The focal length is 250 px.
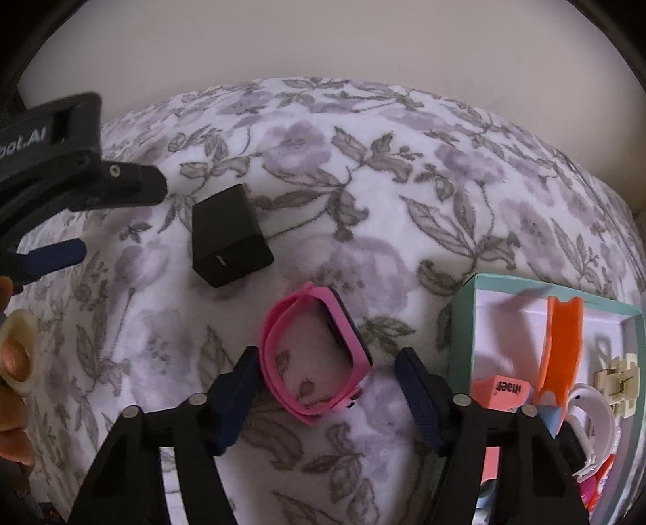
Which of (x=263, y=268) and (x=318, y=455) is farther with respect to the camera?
(x=263, y=268)

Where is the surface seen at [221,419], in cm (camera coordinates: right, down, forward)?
(-3.5, 4.4, 6.7)

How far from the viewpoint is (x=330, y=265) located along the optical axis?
14.3cm

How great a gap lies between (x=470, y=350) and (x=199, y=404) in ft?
0.35

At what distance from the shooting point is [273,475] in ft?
0.32

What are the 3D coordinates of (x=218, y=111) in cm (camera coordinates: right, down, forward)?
(-14.0, -22.2, 24.0)

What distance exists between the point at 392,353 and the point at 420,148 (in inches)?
6.74

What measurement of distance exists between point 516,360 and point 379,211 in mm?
128

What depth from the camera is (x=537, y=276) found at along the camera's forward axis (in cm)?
13.1

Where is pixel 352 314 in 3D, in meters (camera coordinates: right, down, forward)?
(0.013, 0.016, 0.131)

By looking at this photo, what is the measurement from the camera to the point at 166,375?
0.395 ft

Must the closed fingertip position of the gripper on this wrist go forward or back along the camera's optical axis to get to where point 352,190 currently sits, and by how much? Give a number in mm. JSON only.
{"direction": "forward", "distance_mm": 35}

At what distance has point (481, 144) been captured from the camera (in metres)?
0.19

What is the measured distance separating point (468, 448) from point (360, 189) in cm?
16.1

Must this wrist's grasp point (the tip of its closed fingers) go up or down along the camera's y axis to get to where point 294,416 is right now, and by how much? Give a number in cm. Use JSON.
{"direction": "down", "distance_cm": 3.0}

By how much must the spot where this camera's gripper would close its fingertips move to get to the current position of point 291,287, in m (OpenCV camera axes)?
(-0.021, -0.035, 0.010)

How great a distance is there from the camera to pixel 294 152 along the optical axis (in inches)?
7.24

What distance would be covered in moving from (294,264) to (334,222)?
0.125 feet

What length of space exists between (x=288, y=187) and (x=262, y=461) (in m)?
0.17

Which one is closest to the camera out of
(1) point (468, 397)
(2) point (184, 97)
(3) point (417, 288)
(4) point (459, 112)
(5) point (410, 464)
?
(1) point (468, 397)

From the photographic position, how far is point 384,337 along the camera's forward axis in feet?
0.41

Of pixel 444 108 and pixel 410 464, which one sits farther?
pixel 444 108

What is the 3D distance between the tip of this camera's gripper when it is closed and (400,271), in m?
0.06

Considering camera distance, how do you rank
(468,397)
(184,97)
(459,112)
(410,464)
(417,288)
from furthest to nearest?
1. (184,97)
2. (459,112)
3. (417,288)
4. (410,464)
5. (468,397)

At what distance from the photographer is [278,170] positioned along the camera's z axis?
6.96 inches

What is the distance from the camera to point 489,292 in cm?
11.3
